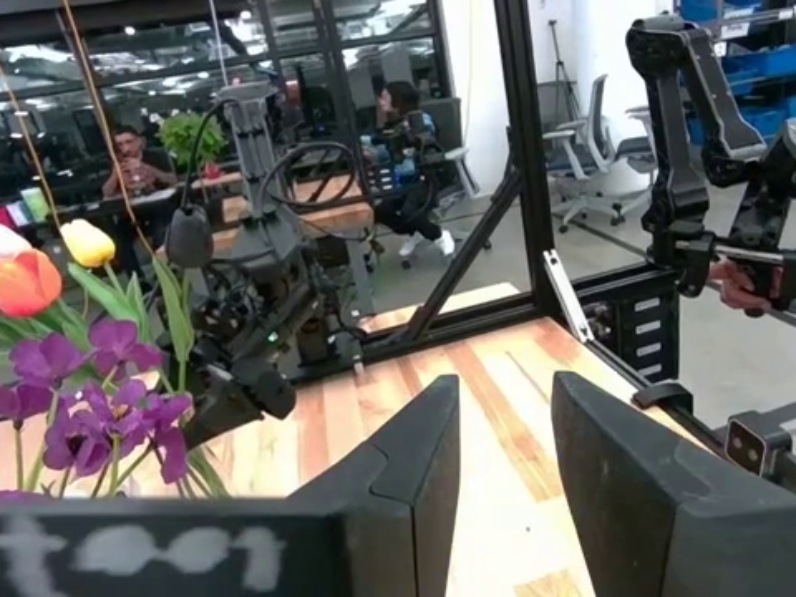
What length does the yellow tulip located at 90,246 have in cm? Digits only.
5.1
How far is the bloom located at 20,284 from me, looking through this camera in cm? Digits only.
35.3
How far back from the lens is the yellow tulip located at 90,246 in cm? Digits only.
50.3
